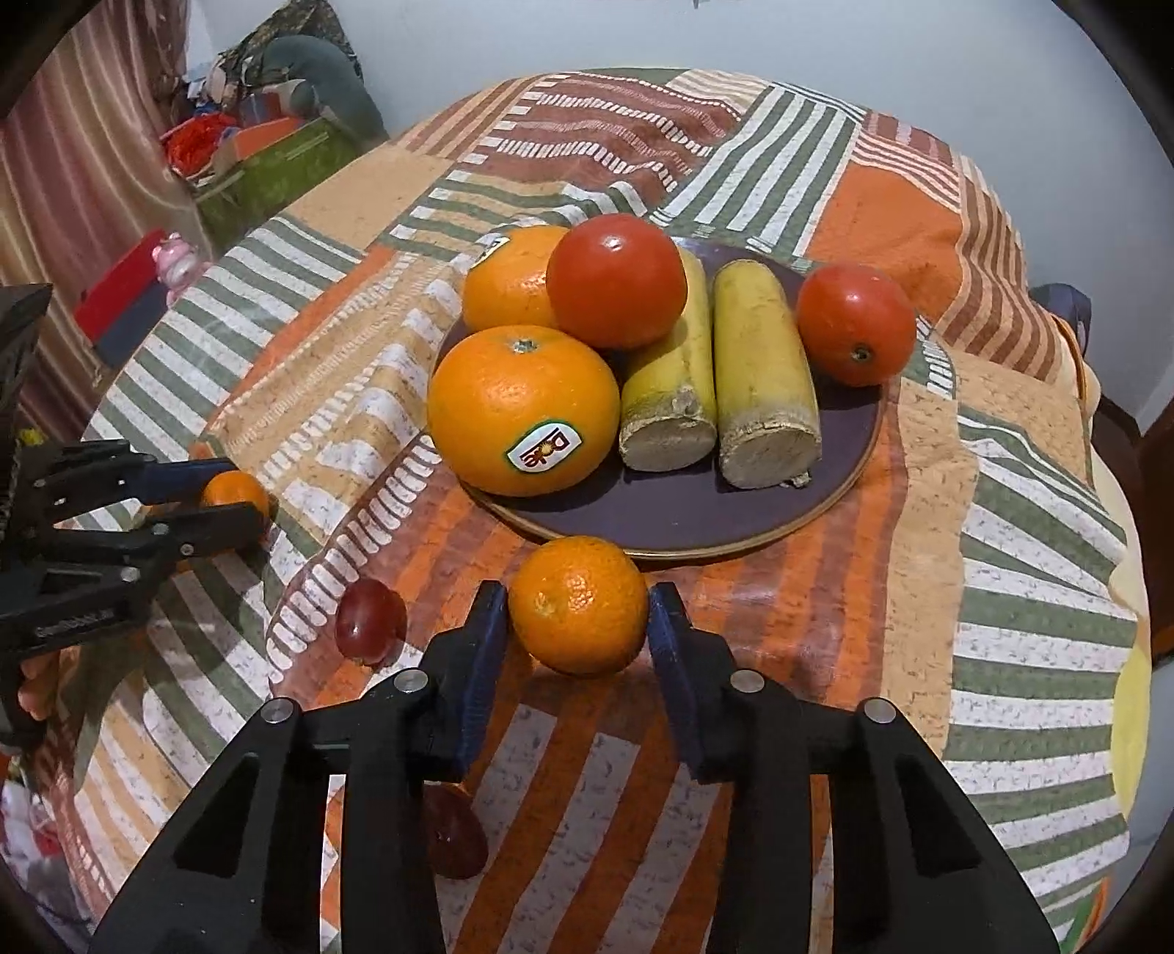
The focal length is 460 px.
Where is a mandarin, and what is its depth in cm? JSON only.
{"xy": [579, 602], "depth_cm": 10.6}
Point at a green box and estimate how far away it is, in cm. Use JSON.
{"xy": [271, 175], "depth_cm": 84.8}
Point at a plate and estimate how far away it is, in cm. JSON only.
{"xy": [682, 525], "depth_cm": 13.8}
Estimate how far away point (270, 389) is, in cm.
21.8
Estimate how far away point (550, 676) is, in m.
0.122
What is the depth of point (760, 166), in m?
0.272
